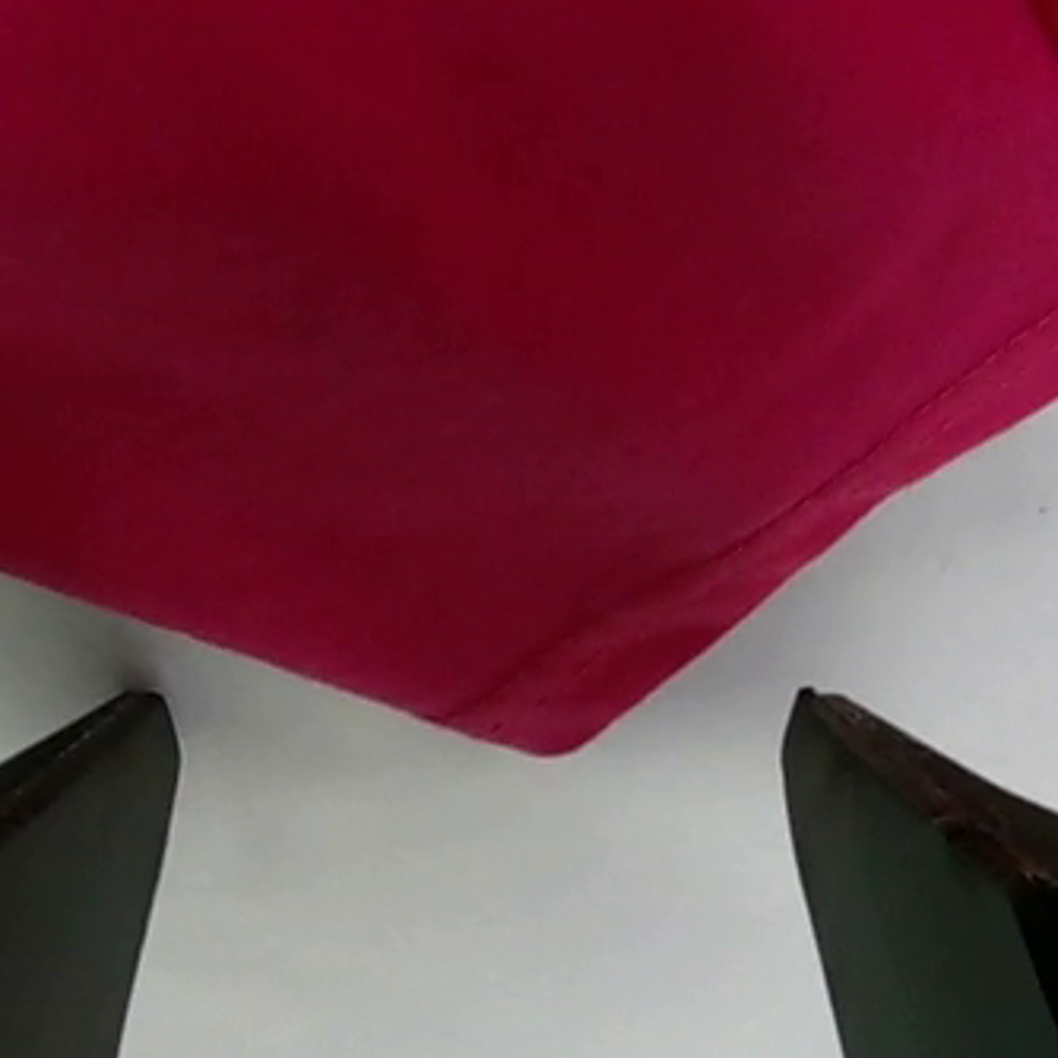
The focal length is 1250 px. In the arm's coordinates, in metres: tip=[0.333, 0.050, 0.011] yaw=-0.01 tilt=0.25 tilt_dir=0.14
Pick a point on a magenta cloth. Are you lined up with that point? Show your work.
Magenta cloth: pixel (388, 239)
Where the gripper would land: (471, 711)
Error right in the image ≈ -0.005 m
Error up in the image ≈ 0.065 m
Image right, in the arm's axes = (cos(yaw), sin(yaw)) = (cos(-0.01), sin(-0.01)) = (1.000, -0.010)
Image up, in the arm's axes = (-sin(yaw), cos(yaw)) = (0.010, 1.000)
Move = error right × image right + error up × image up = -0.005 × (1.000, -0.010) + 0.065 × (0.010, 1.000) = (-0.004, 0.065) m
Goal = tip + move = (0.333, 0.050) + (-0.004, 0.065) = (0.329, 0.115) m
Length of the move = √((-0.004)² + 0.065²) = 0.065 m
Lined up (within 0.02 m)? 0.065 ≥ 0.02, so no
